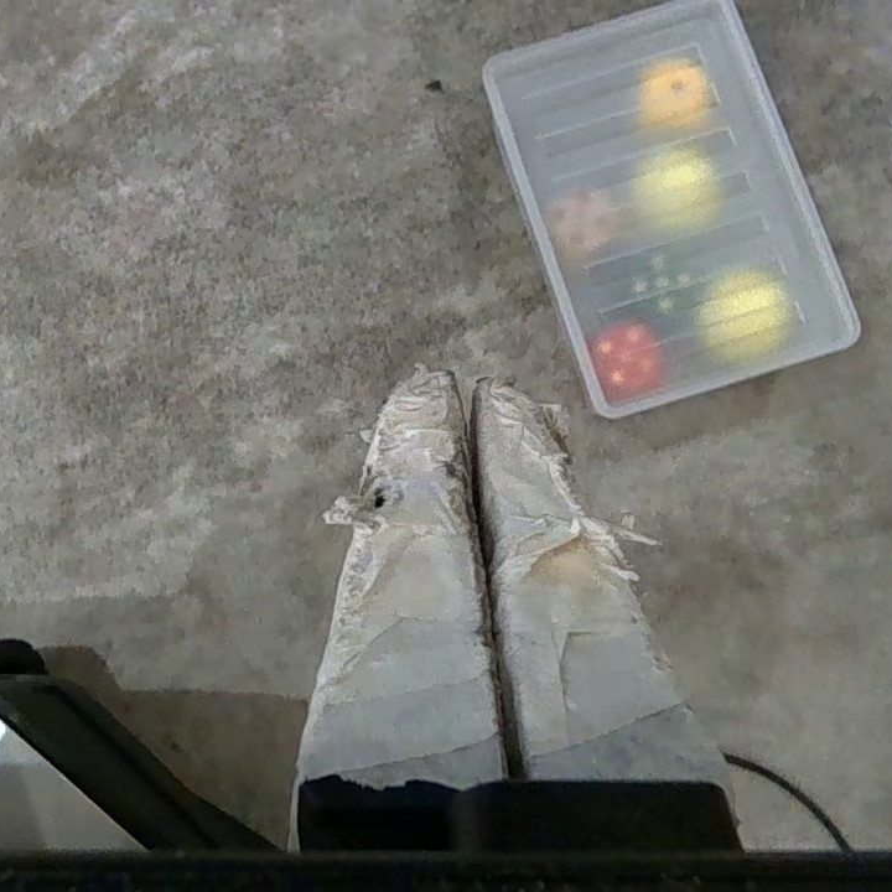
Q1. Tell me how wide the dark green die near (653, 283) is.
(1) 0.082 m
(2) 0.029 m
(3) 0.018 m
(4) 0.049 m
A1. (4) 0.049 m

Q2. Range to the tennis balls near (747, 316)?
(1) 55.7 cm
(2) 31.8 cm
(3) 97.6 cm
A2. (1) 55.7 cm

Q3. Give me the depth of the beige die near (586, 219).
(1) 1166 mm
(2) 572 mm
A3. (2) 572 mm

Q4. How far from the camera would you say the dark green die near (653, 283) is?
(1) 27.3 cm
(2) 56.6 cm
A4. (2) 56.6 cm

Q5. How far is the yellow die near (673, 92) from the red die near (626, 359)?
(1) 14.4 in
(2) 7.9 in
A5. (2) 7.9 in

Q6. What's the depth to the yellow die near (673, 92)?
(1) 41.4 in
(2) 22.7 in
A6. (2) 22.7 in

